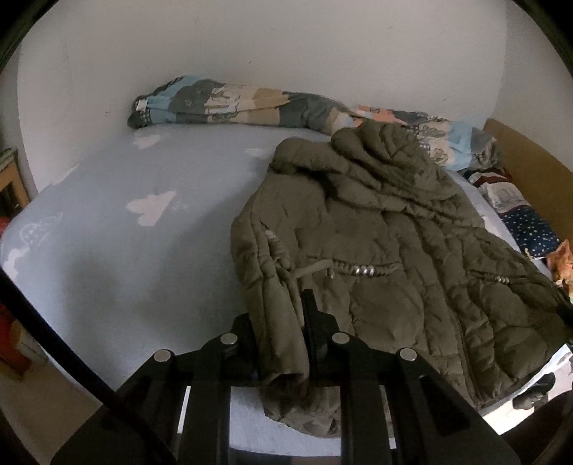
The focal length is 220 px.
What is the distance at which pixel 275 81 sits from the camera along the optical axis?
101.6 centimetres

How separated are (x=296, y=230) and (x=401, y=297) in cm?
14.8

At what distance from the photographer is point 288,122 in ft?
2.430

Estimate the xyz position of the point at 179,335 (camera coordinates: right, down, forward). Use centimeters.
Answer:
(-10.6, 9.8, 19.2)

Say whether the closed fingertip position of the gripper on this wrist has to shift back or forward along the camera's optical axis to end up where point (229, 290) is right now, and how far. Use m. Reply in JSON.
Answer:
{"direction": "forward", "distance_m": 0.111}

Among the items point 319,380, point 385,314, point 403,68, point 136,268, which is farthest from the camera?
point 403,68

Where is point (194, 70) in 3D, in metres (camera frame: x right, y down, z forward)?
(-0.536, -1.010, 0.958)

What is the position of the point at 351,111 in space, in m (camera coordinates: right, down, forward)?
(0.266, -0.502, 0.737)

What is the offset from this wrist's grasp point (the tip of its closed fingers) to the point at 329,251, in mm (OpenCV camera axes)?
(52, -20, 120)

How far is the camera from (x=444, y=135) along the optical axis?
705 millimetres

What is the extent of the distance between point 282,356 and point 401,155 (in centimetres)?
41.3

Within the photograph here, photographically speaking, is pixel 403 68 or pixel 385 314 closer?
pixel 385 314

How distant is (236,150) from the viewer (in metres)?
0.542

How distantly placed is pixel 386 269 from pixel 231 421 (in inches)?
9.12

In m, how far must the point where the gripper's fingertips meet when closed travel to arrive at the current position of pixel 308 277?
0.092

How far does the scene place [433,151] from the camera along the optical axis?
699mm

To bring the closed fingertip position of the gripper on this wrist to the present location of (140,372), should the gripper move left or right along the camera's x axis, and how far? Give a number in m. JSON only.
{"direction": "left", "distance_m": 0.049}

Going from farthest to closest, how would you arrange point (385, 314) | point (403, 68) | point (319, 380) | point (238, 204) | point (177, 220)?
point (403, 68) → point (238, 204) → point (177, 220) → point (385, 314) → point (319, 380)

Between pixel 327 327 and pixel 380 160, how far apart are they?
370 millimetres

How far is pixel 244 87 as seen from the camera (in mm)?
824

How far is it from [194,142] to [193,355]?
63.3 cm

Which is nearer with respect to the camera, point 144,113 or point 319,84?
point 144,113

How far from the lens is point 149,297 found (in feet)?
0.708

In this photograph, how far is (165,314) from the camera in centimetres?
20.5

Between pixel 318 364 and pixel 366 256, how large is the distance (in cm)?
20.3

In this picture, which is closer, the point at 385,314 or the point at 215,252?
the point at 385,314

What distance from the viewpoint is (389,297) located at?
0.212m
